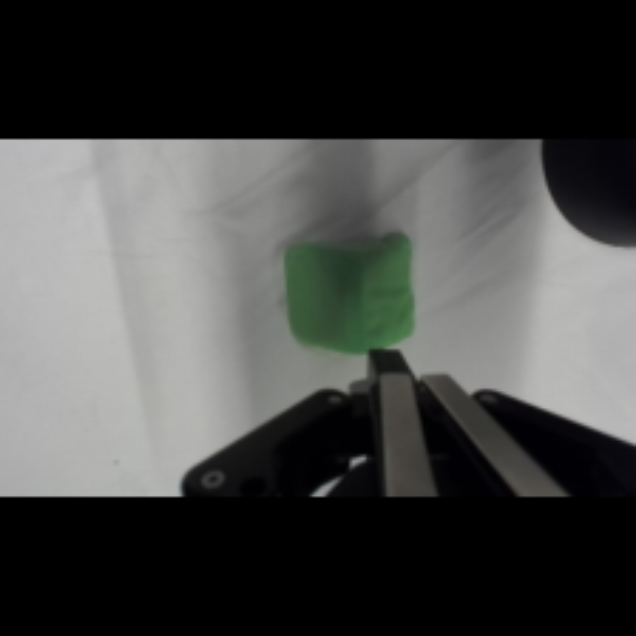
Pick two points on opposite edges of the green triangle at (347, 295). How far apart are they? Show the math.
Actual size ≈ 9.7 cm
Edges: (288, 299), (413, 291)
Size in pixels = √((413 - 288)² + (299 - 291)²) = 125 px
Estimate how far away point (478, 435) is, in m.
0.087
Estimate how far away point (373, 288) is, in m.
0.243
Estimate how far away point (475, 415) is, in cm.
9.6
